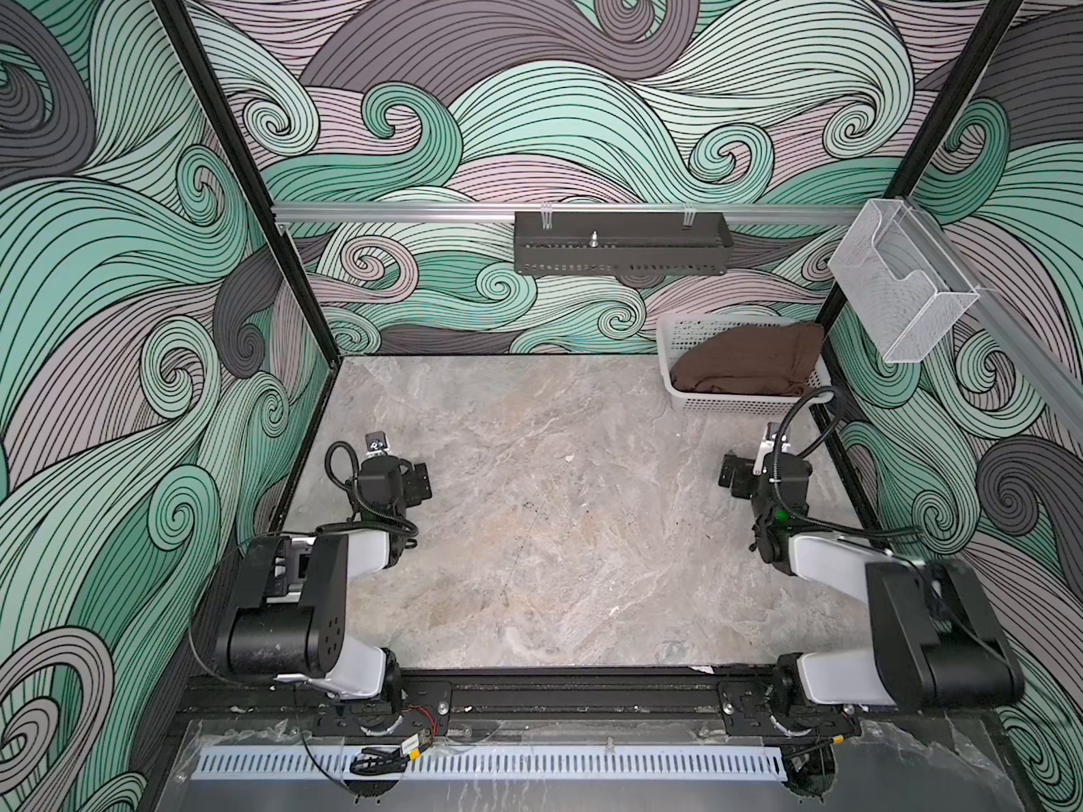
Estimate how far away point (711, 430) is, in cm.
110.7
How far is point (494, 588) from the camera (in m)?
0.872
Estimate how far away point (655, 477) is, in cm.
102.4
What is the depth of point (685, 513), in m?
0.974
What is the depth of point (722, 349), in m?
1.225
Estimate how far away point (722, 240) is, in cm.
96.5
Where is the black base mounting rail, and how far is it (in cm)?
(744, 697), 75.5 cm
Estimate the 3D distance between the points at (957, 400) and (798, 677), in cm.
54.3
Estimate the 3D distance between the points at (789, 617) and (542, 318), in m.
0.798
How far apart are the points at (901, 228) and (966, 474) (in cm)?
45.2
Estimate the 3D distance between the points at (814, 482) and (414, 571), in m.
0.807
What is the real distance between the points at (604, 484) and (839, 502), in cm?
46.9
